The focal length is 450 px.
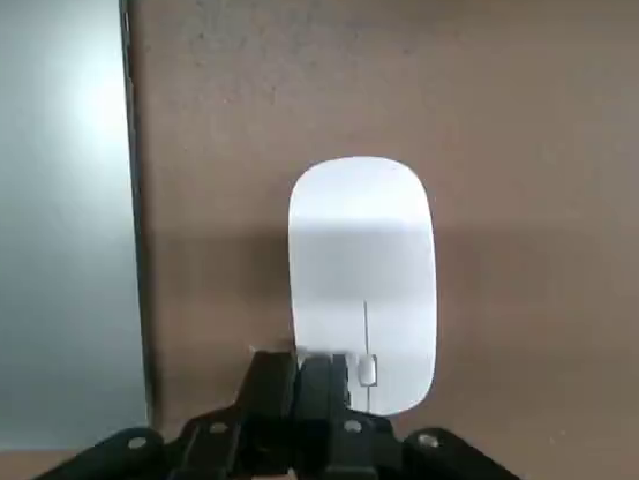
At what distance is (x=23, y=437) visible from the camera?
196mm

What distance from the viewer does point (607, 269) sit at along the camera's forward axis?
7.67 inches

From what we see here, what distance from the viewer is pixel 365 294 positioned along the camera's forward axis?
0.599 feet

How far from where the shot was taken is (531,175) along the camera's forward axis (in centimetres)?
19.0

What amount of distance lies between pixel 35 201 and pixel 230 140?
0.083 meters

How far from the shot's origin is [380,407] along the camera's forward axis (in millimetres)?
190

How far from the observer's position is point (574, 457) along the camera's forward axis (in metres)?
0.205

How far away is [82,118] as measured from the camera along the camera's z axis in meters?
0.179

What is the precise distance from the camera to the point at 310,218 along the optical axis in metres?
0.181

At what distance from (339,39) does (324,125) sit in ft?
0.116

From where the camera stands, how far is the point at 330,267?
0.596 ft

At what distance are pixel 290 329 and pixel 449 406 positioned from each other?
0.265ft

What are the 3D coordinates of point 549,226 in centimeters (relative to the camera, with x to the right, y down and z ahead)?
(10.1, -0.6, 19.3)

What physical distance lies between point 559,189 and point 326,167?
102 mm

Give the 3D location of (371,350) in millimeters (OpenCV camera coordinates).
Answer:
(22, 46, 186)

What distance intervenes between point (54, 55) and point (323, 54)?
0.106 meters

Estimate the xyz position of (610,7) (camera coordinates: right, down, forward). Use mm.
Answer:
(122, -97, 183)

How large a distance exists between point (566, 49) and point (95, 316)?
0.229 metres
